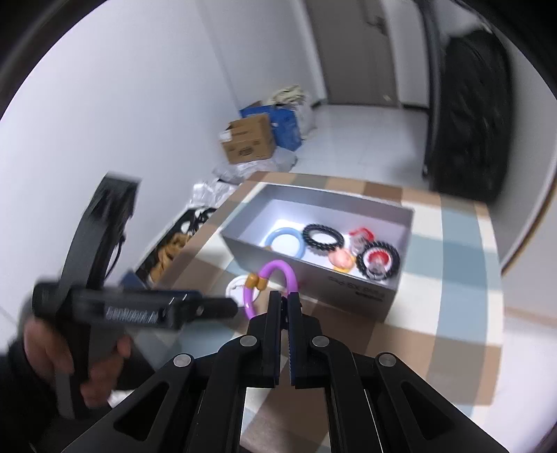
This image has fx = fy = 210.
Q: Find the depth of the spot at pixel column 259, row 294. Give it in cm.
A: It's roughly 23.3 centimeters from the lens.
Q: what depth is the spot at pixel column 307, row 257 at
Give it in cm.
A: It's roughly 25.3 centimeters from the lens.
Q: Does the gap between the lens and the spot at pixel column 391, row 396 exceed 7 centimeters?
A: no
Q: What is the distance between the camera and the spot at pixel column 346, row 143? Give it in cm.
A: Roughly 134.8 centimeters.
